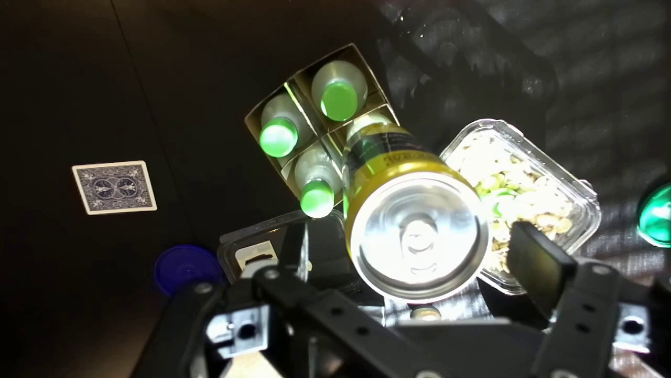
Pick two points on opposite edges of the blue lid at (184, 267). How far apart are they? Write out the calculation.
True size ≈ 9.0 cm
Opposite edges: (154, 276), (216, 258)
Size in pixels = sqrt((216 - 154)^2 + (276 - 258)^2) = 65 px
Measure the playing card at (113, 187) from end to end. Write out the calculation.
True size ≈ 9.1 cm
Opposite edges: (79, 190), (150, 185)
Size in pixels = sqrt((150 - 79)^2 + (190 - 185)^2) = 71 px
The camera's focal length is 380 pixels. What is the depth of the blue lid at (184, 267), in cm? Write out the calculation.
Distance = focal length * true size / size in pixels = 380 * 9.0 / 65 = 52.6 cm
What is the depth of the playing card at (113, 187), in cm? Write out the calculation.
Distance = focal length * true size / size in pixels = 380 * 9.1 / 71 = 48.7 cm
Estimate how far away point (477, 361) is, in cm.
8.4
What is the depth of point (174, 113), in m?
0.44
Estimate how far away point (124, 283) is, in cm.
52.7
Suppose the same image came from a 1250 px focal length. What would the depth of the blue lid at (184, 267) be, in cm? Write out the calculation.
Distance = focal length * true size / size in pixels = 1250 * 9.0 / 65 = 173.1 cm
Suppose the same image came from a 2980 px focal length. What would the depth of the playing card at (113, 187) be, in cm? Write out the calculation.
Distance = focal length * true size / size in pixels = 2980 * 9.1 / 71 = 381.9 cm
